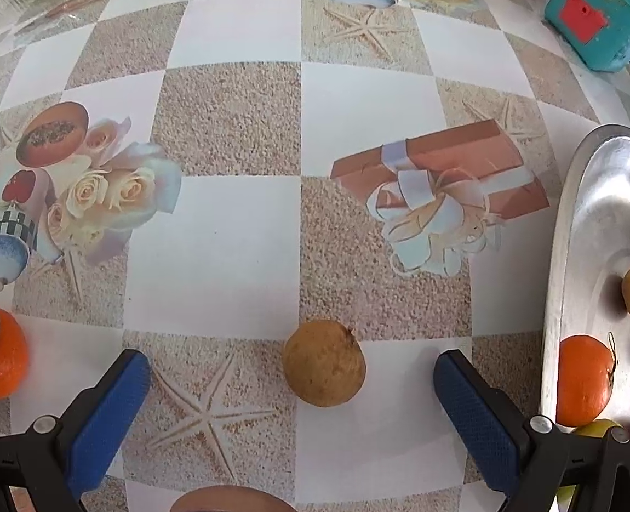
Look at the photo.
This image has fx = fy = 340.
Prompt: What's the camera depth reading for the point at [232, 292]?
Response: 4.5 in

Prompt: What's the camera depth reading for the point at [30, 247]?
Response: 4.4 in

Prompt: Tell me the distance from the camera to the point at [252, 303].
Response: 4.5 in

